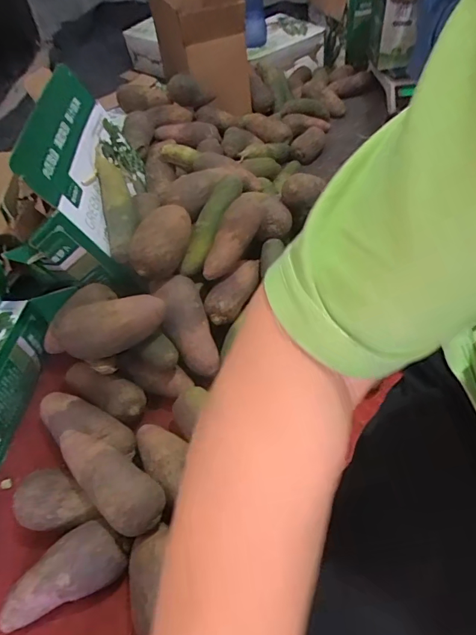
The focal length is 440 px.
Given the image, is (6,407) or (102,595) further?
(6,407)

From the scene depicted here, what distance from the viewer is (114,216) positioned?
799mm

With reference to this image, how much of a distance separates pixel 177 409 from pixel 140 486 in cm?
16.0

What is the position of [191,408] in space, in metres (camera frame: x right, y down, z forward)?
(-0.075, 0.148, 0.703)

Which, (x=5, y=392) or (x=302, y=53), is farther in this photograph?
(x=302, y=53)

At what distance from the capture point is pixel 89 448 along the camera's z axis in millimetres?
600

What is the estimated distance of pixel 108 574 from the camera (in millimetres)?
558

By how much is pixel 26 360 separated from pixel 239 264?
419mm

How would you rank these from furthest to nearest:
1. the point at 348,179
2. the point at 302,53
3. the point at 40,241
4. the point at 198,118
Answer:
the point at 302,53
the point at 198,118
the point at 40,241
the point at 348,179

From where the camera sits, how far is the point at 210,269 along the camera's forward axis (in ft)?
2.520

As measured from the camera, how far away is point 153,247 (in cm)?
71.8

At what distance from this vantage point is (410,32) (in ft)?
4.304

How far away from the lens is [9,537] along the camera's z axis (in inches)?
25.89

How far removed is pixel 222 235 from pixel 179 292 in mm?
128

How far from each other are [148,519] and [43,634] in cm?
20.3

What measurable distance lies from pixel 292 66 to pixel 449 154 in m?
1.712

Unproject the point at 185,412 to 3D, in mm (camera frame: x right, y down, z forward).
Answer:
(-86, 154, 704)

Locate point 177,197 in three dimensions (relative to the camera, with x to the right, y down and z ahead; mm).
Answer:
(-115, -230, 839)

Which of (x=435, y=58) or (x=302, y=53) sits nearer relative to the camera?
(x=435, y=58)

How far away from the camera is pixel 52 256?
727 millimetres

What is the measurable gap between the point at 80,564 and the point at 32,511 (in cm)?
11.5

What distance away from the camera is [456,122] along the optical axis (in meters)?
0.158

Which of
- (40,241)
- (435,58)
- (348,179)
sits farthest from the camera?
(40,241)
